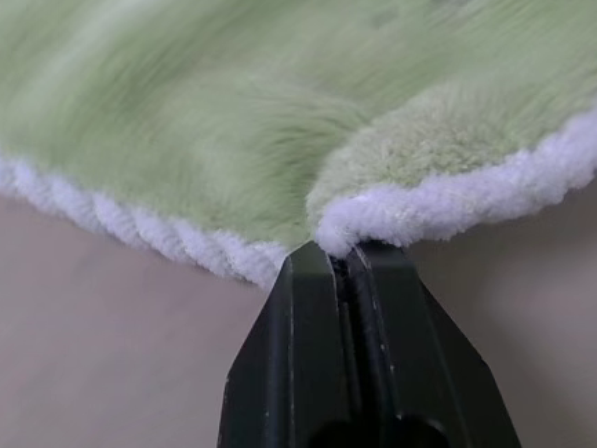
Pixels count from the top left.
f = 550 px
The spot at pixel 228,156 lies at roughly 0.11 m from the camera.
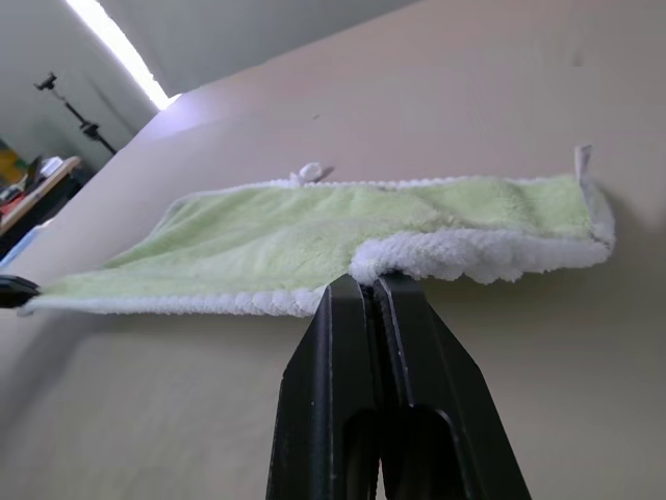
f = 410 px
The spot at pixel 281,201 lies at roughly 0.35 m from the camera.
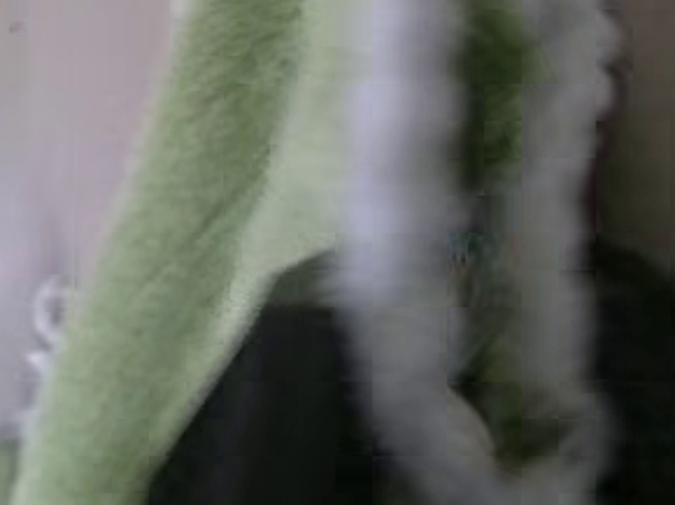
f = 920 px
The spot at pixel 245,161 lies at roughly 0.13 m from the camera.
